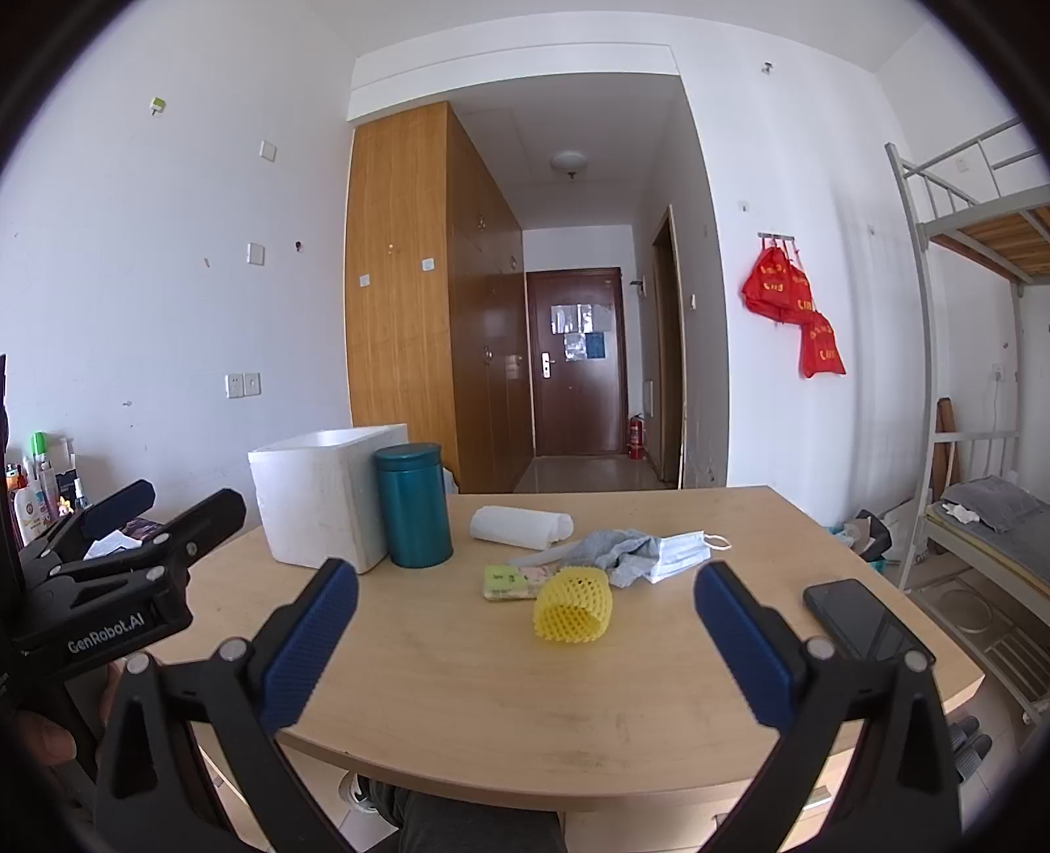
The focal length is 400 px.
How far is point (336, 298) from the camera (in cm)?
179.0
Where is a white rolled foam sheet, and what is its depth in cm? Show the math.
Position in the image: (522, 525)
Opposite edges: (470, 522), (572, 534)
Apparent size = sqrt((572 - 470)^2 + (534 - 522)^2) = 103 px
True size: about 14.0 cm
Depth = focal length * true size / apparent size = 400 * 14.0 / 103 = 54.4 cm
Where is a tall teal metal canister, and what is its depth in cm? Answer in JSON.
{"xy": [414, 506], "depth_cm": 46.2}
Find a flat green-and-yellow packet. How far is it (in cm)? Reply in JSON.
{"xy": [509, 581], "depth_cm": 40.2}
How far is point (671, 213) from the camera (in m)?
2.152
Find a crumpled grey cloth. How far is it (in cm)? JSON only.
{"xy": [621, 552], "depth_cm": 42.4}
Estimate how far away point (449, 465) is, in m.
1.953
